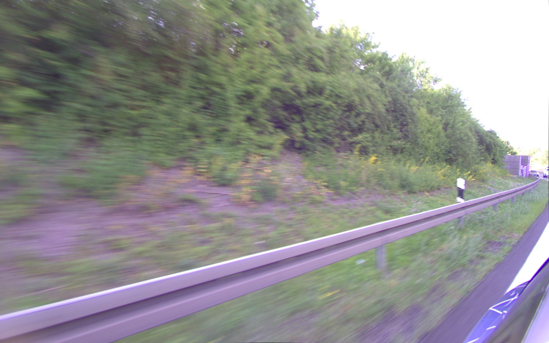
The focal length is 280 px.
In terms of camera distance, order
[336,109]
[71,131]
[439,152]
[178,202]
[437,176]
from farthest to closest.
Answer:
1. [439,152]
2. [437,176]
3. [336,109]
4. [71,131]
5. [178,202]

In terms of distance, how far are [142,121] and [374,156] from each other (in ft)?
27.8

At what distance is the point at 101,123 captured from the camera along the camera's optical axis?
5759 mm

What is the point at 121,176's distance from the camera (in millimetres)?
4952

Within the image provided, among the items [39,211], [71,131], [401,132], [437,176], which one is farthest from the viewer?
[437,176]

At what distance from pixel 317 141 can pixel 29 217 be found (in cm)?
912

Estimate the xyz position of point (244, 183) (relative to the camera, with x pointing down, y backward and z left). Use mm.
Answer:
(343, -6748, 638)

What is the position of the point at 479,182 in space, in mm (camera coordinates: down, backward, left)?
(928, -18676, -13700)

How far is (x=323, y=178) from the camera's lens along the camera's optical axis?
337 inches

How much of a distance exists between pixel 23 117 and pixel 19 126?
15cm

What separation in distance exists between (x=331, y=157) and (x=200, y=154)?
5522 millimetres

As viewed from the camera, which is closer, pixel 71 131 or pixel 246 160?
pixel 71 131

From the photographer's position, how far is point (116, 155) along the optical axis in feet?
18.0

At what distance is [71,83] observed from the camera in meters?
5.30

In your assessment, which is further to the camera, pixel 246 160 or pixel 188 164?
pixel 246 160

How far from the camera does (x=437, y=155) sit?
58.9 feet

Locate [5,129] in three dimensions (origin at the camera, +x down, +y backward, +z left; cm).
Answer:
(-63, -472, 442)

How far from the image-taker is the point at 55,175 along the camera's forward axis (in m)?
4.56

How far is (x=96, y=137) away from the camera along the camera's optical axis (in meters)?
5.57

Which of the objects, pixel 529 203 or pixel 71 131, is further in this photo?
pixel 529 203

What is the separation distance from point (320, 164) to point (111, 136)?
5.87 meters

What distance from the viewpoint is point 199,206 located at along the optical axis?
5319 millimetres

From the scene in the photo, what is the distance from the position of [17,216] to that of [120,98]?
141 inches
